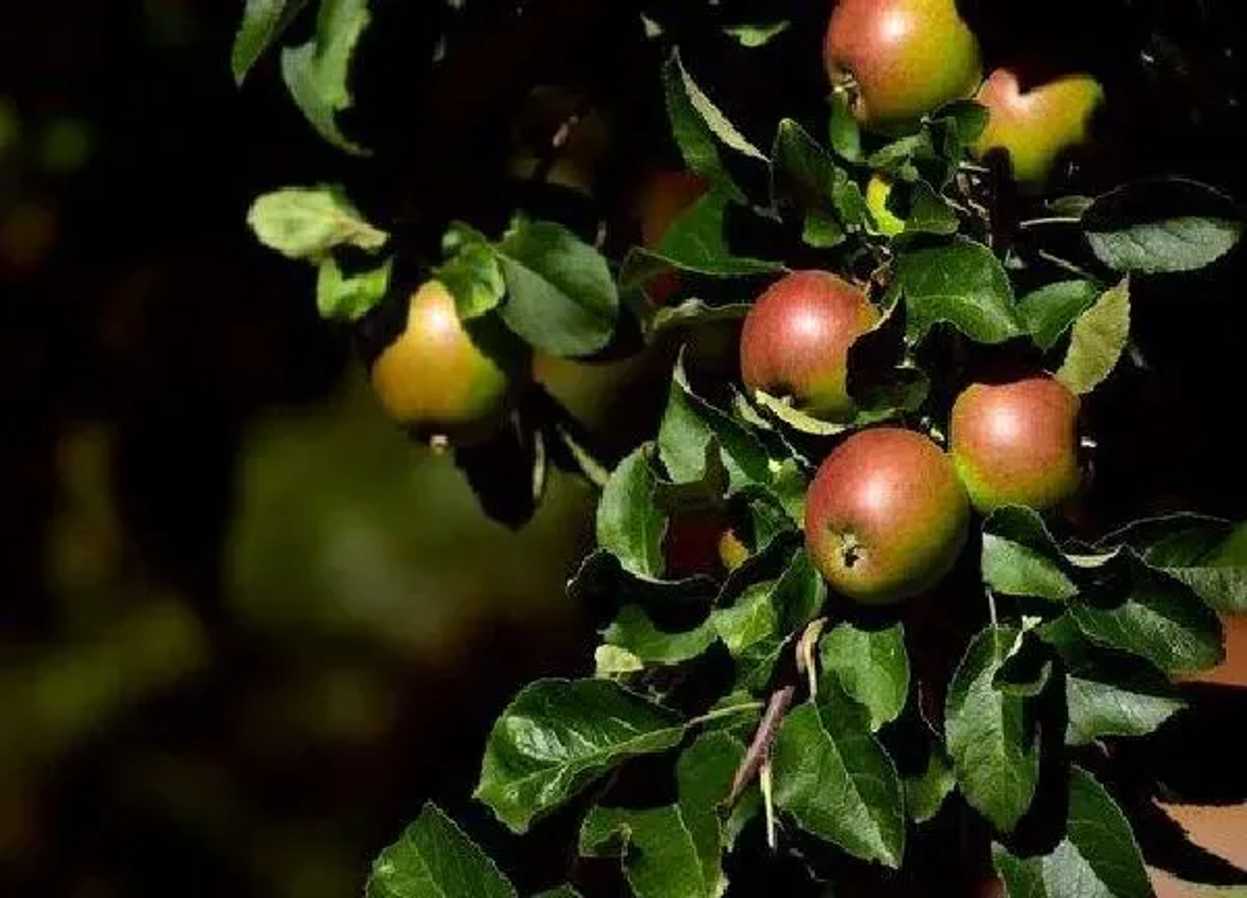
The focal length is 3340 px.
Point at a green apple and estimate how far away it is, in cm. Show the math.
Location: (447, 371)
Edge pixels: (406, 319), (495, 429)
Apparent span = √((495 - 406)² + (429 - 319)²) = 141 px
Actual span ≈ 6.3 cm
Depth = focal length · actual span / apparent span = 3340 · 6.3 / 141 = 149.2 cm
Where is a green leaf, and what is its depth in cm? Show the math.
Location: (566, 745)
Edge pixels: (476, 786), (659, 705)
Apparent span = √((659 - 476)² + (786 - 705)²) = 200 px
Actual span ≈ 7.5 cm
Depth = focal length · actual span / apparent span = 3340 · 7.5 / 200 = 125.2 cm
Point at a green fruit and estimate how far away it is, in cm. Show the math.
Location: (886, 516)
Edge pixels: (863, 603), (907, 431)
Apparent span = √((907 - 863)² + (603 - 431)²) = 178 px
Actual span ≈ 6.5 cm
Depth = focal length · actual span / apparent span = 3340 · 6.5 / 178 = 122.0 cm
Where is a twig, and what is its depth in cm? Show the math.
Location: (761, 741)
Edge pixels: (728, 805), (788, 687)
Apparent span = √((788 - 728)² + (805 - 687)²) = 132 px
Actual span ≈ 5.0 cm
Depth = focal length · actual span / apparent span = 3340 · 5.0 / 132 = 126.5 cm
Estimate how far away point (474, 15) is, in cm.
146.8
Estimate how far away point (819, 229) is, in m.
1.271
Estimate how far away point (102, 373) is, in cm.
193.4
